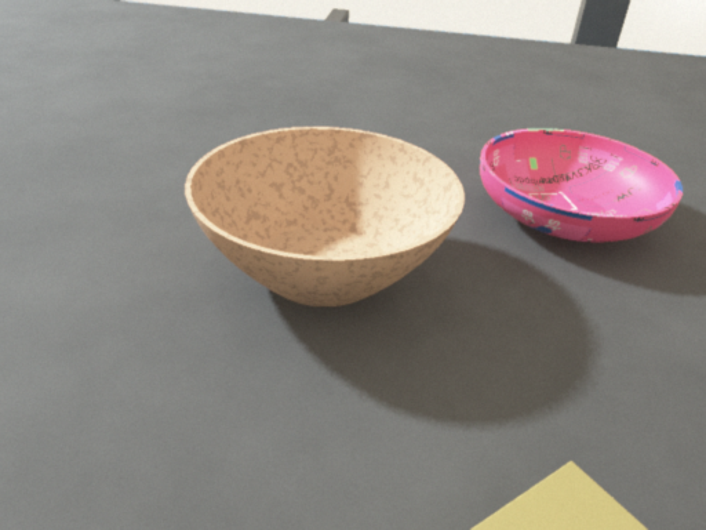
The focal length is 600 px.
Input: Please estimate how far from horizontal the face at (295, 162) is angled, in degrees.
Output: 61°
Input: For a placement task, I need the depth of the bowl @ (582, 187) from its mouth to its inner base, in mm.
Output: 26 mm
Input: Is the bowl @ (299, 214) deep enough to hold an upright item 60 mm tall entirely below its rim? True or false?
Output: False
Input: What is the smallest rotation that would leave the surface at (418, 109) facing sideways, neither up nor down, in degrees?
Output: 90°
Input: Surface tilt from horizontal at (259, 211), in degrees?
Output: 51°
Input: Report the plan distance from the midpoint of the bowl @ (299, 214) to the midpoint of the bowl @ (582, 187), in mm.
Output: 137 mm
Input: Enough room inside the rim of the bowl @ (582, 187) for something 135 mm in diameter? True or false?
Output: False
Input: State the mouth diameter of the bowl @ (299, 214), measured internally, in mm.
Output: 106 mm
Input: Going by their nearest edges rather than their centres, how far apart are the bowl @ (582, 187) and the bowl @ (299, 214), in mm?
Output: 37 mm
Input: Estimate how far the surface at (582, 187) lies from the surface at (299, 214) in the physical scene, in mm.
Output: 162 mm
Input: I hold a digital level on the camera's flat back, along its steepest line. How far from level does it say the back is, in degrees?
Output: 55°
